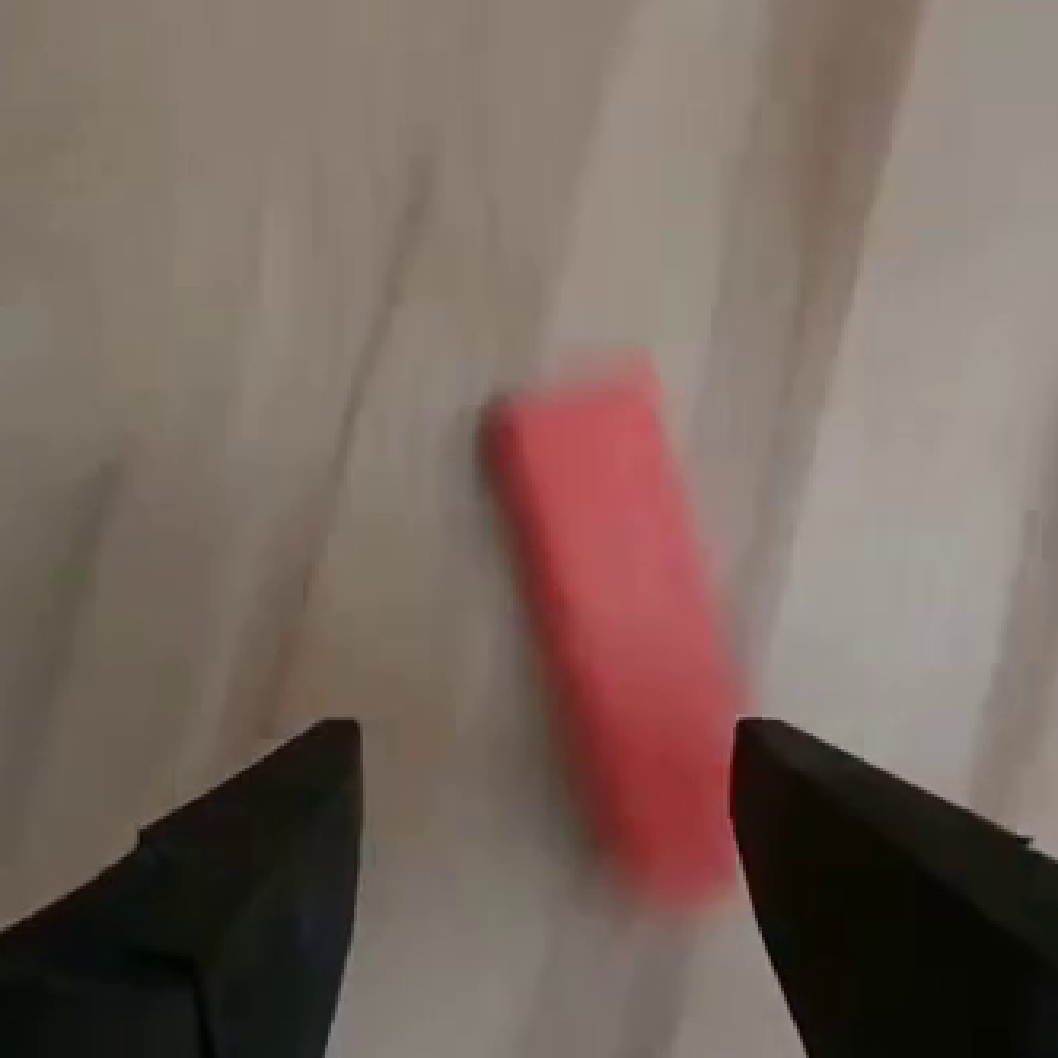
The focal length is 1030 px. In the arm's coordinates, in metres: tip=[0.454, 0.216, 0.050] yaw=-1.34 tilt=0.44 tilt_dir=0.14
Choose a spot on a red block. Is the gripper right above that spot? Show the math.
Red block: at (616, 613)
Spot straight below the gripper: (512, 720)
Gap right in the image ≈ 0.014 m
Gap up in the image ≈ 0.016 m
Image right, in the arm's axes = (cos(yaw), sin(yaw)) = (cos(-1.34), sin(-1.34)) = (0.229, -0.973)
Image up, in the arm's axes = (-sin(yaw), cos(yaw)) = (0.973, 0.229)
Move = gap right · image right + gap up · image up = 0.014 · (0.229, -0.973) + 0.016 · (0.973, 0.229) = (0.019, -0.010) m
Target = tip + move = (0.454, 0.216) + (0.019, -0.010) = (0.473, 0.206) m
Length of the move = √(0.019² + (-0.010)²) = 0.021 m
Lined up (within 0.02 m)? 0.021 ≥ 0.02, so no
